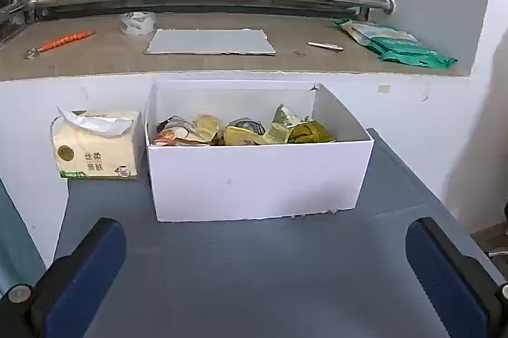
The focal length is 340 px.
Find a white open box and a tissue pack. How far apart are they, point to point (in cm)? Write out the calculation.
White open box: pixel (258, 181), depth ≈ 41.5 cm
Tissue pack: pixel (98, 145), depth ≈ 44.9 cm
Difference across the image ≈ 23.7 cm
Depth difference = 44.9 - 41.5 = 3.4 cm
Total distance = sqrt(difference across the image^2 + depth difference^2) = sqrt(23.7^2 + 3.4^2) = 23.9 cm
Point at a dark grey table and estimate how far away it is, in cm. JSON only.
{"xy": [253, 292], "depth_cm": 34.3}
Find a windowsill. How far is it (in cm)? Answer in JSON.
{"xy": [214, 66], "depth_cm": 62.7}
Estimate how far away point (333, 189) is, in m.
0.450
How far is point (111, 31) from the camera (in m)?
0.802
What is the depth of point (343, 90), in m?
0.687
